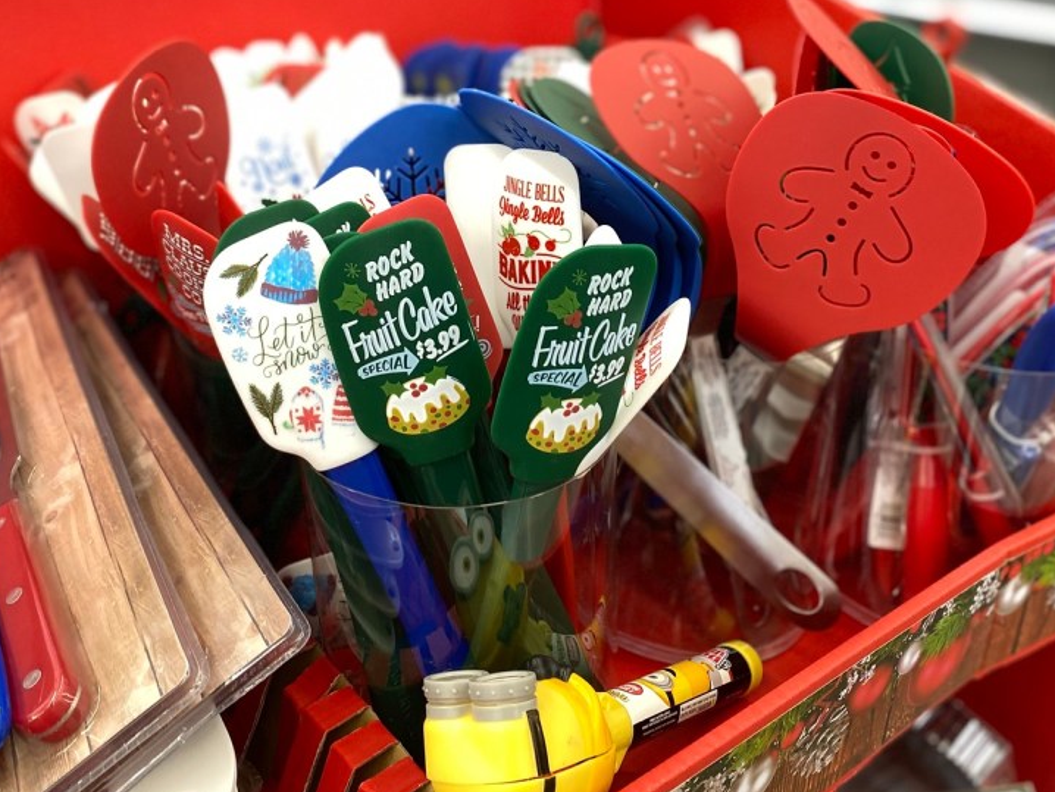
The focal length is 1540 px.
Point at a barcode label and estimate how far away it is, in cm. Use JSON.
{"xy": [888, 500], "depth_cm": 70.8}
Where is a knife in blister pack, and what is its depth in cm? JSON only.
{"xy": [16, 564], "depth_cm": 56.6}
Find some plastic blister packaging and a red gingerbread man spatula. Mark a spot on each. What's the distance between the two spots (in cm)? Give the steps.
Plastic blister packaging: pixel (190, 522), depth: about 60.0 cm
Red gingerbread man spatula: pixel (845, 222), depth: about 61.5 cm
Offset in the image plane: about 28.2 cm
Depth offset = 61.5 - 60.0 = 1.5 cm
Distance = sqrt(offset in the image plane^2 + depth offset^2) = sqrt(28.2^2 + 1.5^2) = 28.2 cm
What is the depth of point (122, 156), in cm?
65.6
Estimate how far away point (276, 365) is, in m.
0.540
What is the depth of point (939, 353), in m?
0.696
